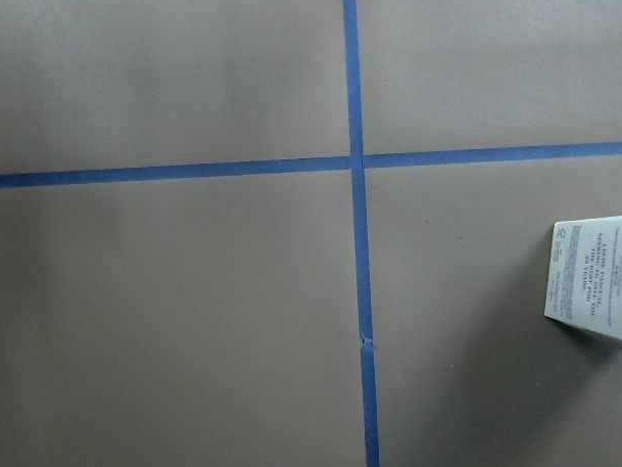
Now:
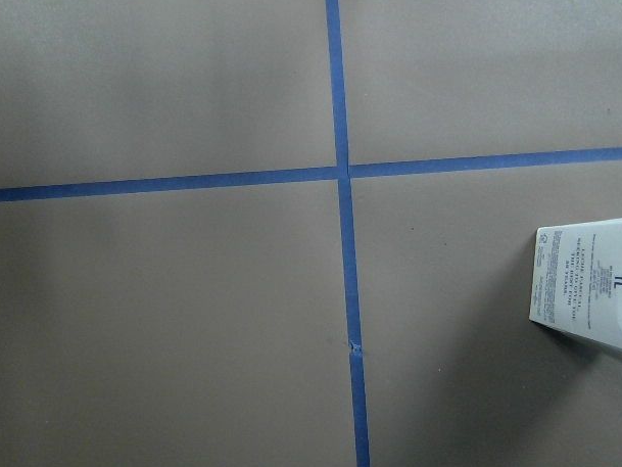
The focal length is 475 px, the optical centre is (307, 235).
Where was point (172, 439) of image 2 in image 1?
[178, 431]
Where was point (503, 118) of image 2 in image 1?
[521, 108]
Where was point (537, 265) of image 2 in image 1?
[554, 260]
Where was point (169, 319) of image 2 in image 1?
[176, 309]
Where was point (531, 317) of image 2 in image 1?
[546, 313]
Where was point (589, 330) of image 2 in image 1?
[609, 327]
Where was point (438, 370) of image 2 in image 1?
[450, 365]
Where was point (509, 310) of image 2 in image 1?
[524, 305]
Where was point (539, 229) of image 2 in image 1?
[557, 223]
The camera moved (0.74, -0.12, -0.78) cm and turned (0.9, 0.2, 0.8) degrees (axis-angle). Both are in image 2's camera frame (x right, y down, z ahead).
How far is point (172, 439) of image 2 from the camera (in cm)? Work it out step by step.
In image 1: (178, 431)
Lens distortion: small
Without the rotation = (178, 431) rotated by (-0.9, -0.2, -0.8) degrees = (178, 442)
Disparity in x = 178 - 172 = 6 px, too small to triangulate
Depth: about 35.5 cm
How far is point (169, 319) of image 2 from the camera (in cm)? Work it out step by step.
In image 1: (176, 309)
Lens distortion: small
Without the rotation = (176, 309) rotated by (-0.9, -0.2, -0.8) degrees = (175, 319)
Disparity in x = 175 - 169 = 6 px, too small to triangulate
Depth: about 35.6 cm
